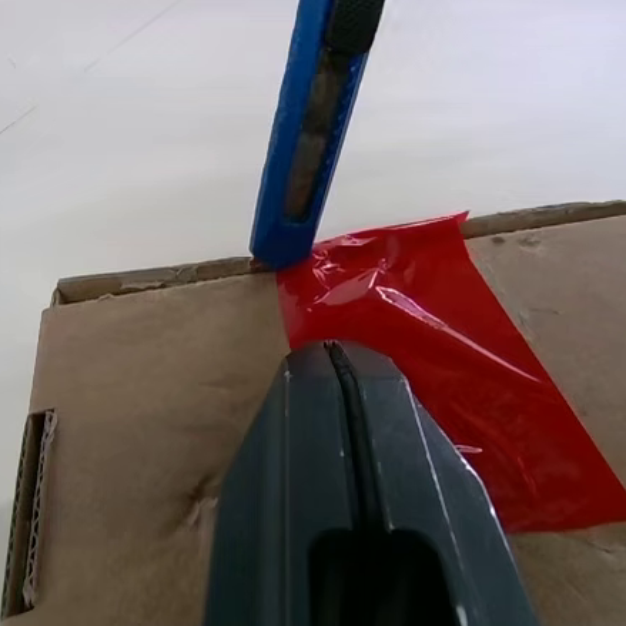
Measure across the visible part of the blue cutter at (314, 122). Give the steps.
Real span ≈ 1.4 cm
Endpoints: (275, 114), (345, 129)
Span in the image = √((345 − 275)² + (129 − 114)²) = 72 px
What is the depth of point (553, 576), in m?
0.08
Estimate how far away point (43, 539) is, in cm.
8.4
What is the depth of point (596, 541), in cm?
8.3
